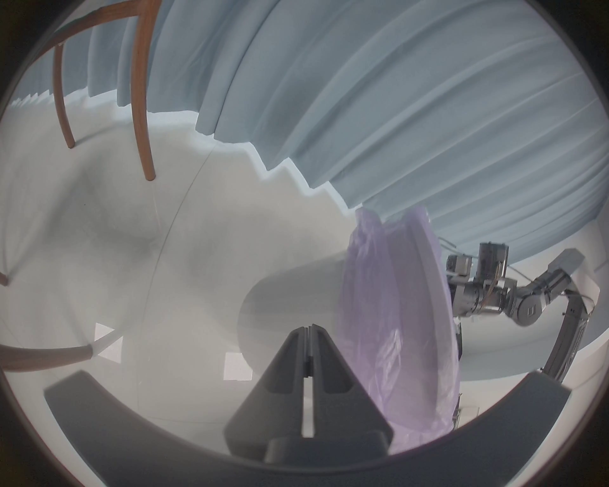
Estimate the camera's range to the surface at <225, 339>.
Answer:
12.2 inches
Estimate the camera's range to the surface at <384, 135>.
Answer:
18.6 inches
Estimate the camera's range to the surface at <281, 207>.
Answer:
20.9 inches
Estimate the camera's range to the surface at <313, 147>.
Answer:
20.5 inches
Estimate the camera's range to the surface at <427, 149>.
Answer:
16.2 inches
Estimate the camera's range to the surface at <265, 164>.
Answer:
19.7 inches
